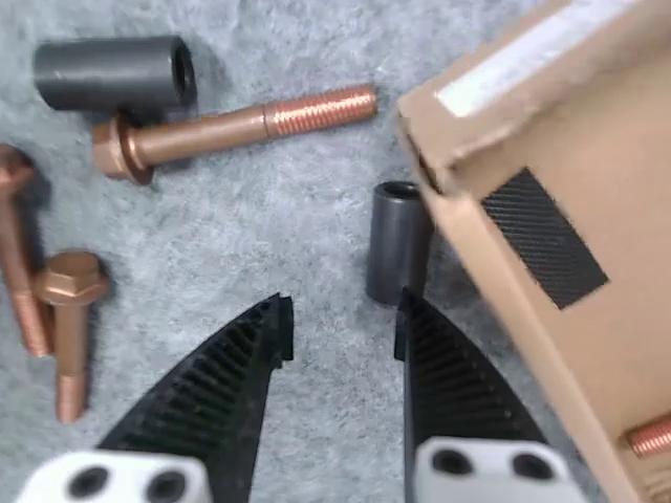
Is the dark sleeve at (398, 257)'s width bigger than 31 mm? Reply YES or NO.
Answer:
NO.
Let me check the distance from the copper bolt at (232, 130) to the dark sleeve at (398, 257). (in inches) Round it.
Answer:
2 in.
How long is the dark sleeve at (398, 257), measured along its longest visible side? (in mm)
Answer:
36 mm.
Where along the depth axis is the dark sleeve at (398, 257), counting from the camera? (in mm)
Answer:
132 mm.
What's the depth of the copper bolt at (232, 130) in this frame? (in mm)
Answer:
123 mm.
